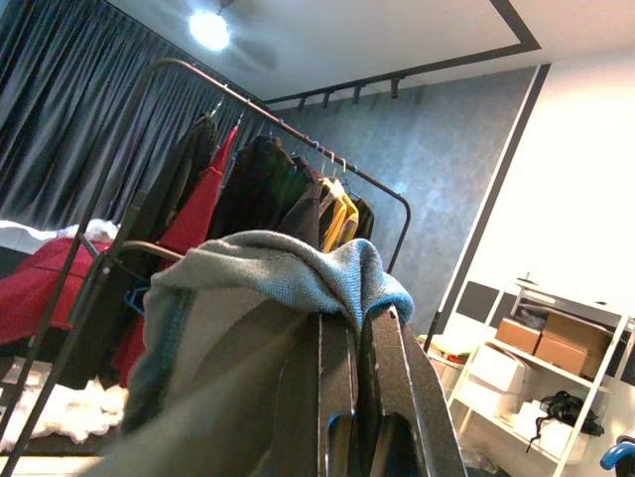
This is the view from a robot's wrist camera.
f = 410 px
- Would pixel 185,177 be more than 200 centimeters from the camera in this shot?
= no
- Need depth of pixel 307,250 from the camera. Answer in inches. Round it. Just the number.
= 4
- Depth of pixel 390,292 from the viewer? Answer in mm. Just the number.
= 91
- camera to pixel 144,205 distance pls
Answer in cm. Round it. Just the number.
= 94
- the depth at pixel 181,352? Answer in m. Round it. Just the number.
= 0.14
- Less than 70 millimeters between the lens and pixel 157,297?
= no
